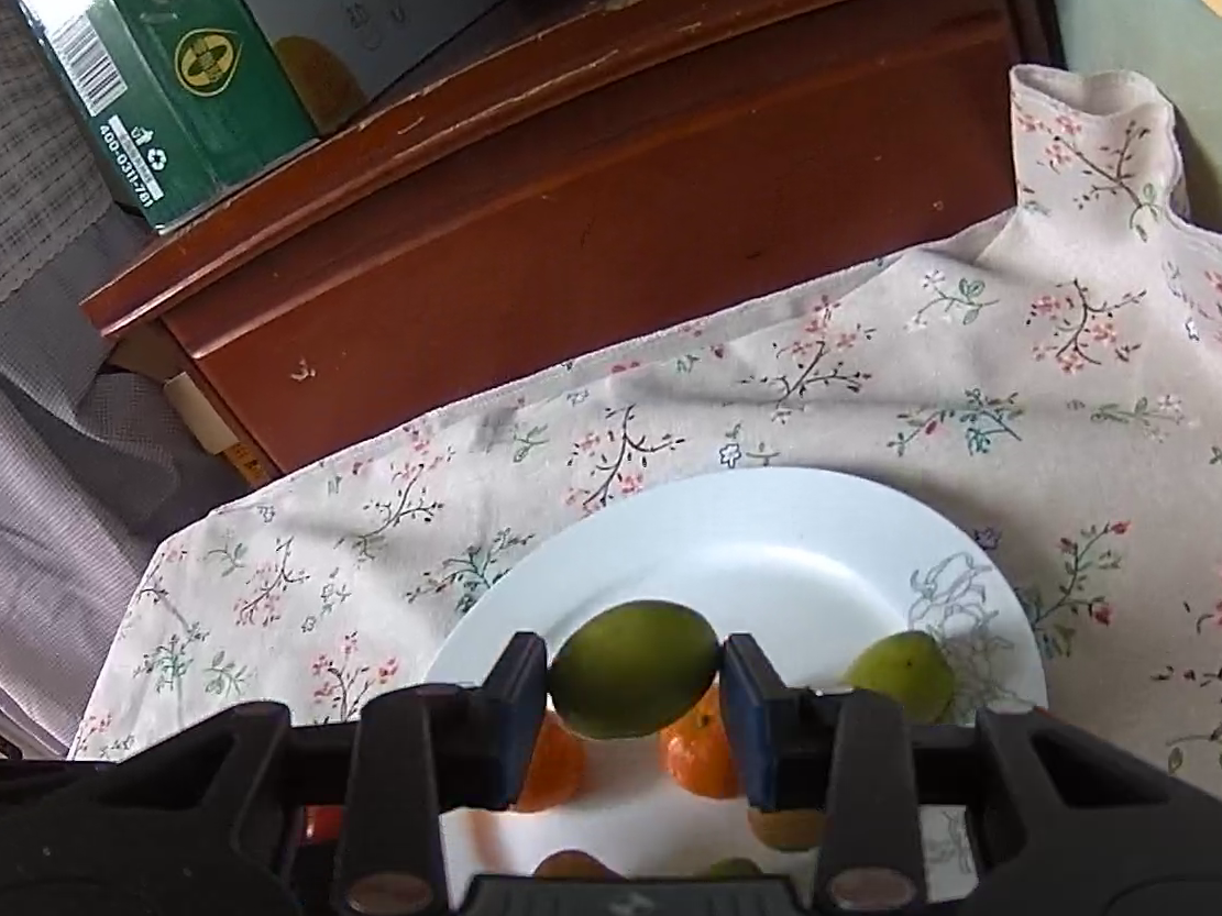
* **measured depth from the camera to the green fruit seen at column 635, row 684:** 13.3 centimetres
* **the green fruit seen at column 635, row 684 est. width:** 3.0 centimetres
